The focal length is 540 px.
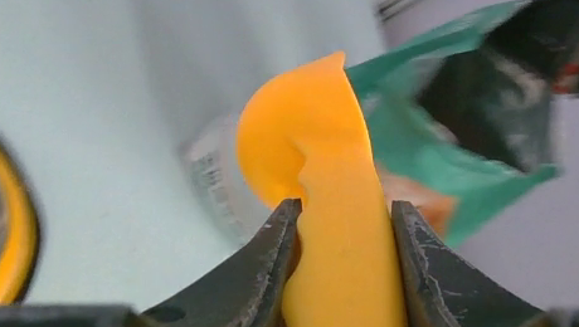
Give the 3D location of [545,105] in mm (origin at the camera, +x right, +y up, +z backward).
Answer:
(167, 38, -334)

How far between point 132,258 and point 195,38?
0.936 ft

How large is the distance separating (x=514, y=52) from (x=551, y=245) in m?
0.600

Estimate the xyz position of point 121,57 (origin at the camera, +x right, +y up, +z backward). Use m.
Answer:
(-0.172, 0.111, -0.584)

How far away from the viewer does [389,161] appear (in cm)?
35.1

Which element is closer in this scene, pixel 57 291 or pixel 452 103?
pixel 452 103

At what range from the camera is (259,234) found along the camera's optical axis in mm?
118

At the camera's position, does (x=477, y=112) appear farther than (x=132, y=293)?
No

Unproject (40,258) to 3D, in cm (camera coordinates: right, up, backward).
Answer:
(-19.6, -7.5, -46.2)

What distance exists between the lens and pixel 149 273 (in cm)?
52.3

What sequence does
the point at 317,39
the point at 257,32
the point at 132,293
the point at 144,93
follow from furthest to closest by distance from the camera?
the point at 317,39, the point at 257,32, the point at 144,93, the point at 132,293

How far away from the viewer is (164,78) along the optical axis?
24.16 inches

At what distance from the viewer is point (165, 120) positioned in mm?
597

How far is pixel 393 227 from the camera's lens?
0.421 ft

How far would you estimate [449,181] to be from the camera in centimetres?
34.7

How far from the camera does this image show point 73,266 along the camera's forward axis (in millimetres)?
478

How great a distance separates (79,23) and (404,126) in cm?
37.5

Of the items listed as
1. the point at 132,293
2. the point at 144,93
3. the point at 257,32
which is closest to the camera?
the point at 132,293

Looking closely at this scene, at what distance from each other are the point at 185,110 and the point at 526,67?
0.388m

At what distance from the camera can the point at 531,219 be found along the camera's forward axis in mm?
871

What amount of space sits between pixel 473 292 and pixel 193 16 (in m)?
0.646

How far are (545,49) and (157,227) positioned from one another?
1.264 feet

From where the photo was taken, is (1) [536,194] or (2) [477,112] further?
(1) [536,194]
